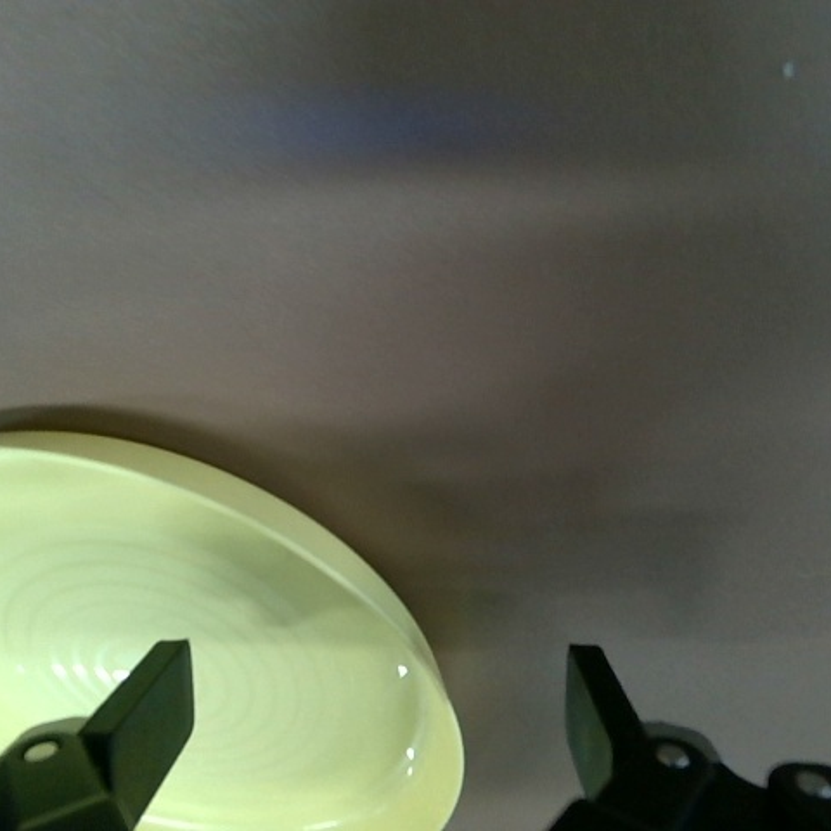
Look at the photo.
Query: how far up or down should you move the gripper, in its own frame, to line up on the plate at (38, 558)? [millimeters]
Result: 23 mm up
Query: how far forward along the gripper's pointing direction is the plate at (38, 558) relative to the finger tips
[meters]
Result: 0.010 m
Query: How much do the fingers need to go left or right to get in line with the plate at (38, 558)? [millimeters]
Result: 89 mm left
